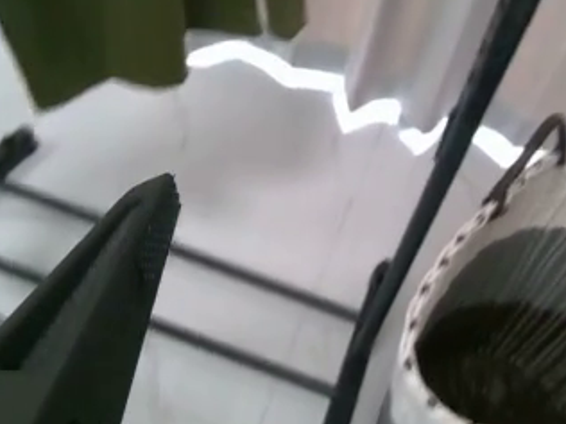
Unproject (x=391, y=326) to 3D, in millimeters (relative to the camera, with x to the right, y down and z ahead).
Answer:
(181, 191, 949)

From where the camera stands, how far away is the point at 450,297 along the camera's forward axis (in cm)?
71.7

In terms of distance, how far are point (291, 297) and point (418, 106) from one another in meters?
0.566

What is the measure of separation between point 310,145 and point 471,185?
1.194 ft

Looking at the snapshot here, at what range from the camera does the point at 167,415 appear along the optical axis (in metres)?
0.831

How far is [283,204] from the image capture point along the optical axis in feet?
3.716

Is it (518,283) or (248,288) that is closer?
(518,283)

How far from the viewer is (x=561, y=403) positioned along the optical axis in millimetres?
848

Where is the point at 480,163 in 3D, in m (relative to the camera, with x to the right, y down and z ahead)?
(0.453, -0.110, 1.282)

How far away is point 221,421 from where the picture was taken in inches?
32.66

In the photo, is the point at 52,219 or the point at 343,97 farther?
the point at 343,97

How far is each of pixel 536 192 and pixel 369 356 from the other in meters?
0.394

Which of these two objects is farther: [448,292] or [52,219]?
[52,219]

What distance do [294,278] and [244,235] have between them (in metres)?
0.128

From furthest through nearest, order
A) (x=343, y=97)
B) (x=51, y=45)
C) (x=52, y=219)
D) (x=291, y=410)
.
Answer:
1. (x=343, y=97)
2. (x=52, y=219)
3. (x=291, y=410)
4. (x=51, y=45)

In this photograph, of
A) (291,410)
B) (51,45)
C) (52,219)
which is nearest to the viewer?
(51,45)

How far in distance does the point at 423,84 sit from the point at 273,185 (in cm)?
40.7

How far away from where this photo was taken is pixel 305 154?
4.016 feet

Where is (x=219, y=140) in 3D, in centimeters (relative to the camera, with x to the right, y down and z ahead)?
(-12.6, -14.7, 121.4)

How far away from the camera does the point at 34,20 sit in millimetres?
608

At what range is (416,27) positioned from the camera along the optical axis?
46.96 inches

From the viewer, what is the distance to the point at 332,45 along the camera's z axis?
1.339 metres

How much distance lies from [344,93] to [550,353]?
75.1 centimetres
